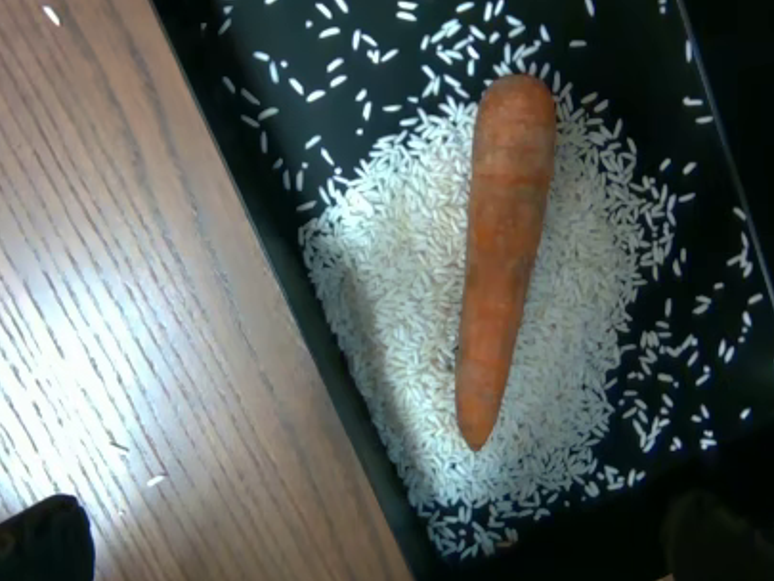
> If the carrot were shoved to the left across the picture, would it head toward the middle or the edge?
the middle
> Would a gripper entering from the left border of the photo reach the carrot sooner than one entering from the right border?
no
